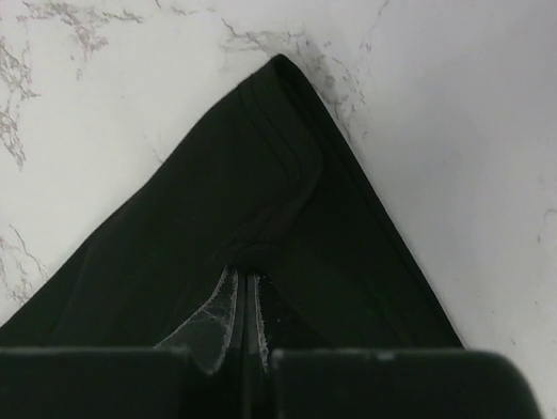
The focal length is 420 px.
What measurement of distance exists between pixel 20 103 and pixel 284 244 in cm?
21.7

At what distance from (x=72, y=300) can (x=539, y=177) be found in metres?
0.260

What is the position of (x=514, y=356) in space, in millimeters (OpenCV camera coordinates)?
(78, 48, 140)

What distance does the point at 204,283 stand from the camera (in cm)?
20.7

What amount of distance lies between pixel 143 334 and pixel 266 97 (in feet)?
0.501

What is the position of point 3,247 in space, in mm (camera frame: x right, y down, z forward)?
(-208, 29, 301)

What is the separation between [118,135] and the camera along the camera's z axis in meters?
0.224

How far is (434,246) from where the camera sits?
14.9cm

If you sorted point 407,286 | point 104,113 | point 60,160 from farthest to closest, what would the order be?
1. point 60,160
2. point 104,113
3. point 407,286

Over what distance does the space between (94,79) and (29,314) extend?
6.99 inches

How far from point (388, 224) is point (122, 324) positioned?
0.172 m

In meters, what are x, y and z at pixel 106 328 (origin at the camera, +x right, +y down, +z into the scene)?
(-0.107, 0.074, 0.251)

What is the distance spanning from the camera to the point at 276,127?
0.568 feet

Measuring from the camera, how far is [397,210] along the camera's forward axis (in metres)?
0.154

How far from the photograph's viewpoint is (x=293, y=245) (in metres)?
0.175

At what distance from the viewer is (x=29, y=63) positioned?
26.0cm

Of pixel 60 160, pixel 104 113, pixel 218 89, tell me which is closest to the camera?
pixel 218 89

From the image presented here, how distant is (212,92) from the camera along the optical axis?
190mm

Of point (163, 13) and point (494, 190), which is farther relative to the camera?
point (163, 13)

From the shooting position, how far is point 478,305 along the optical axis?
0.144 m

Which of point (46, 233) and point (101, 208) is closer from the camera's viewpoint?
point (101, 208)

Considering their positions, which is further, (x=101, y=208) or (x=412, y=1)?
(x=101, y=208)

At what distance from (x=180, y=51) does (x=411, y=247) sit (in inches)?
5.38
